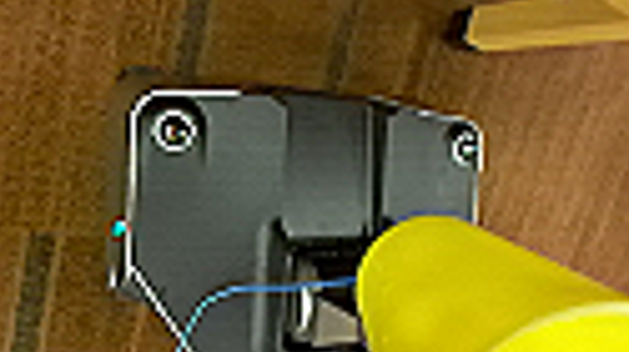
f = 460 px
(1) In three-dimensional space, how far apart are the spot at pixel (289, 349) and the smooth yellow-green bowl at (510, 314)? A rough figure will do.
Solution: 65 centimeters
(2) Estimate the distance between the camera and the spot at pixel (188, 188). A rough figure will do.
Solution: 63 centimeters
(3) What's the as-the-crow-flies distance from the spot at pixel (389, 37) to the spot at pixel (621, 218)? A rough figure will do.
Solution: 124 centimeters
